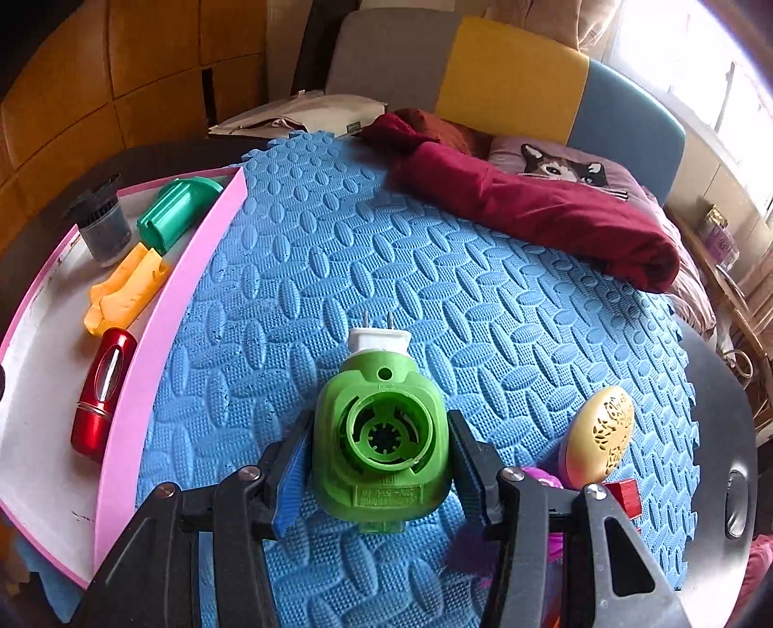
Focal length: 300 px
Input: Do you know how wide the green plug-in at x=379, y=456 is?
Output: about 4.6 centimeters
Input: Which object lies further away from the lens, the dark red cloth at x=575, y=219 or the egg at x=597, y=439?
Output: the dark red cloth
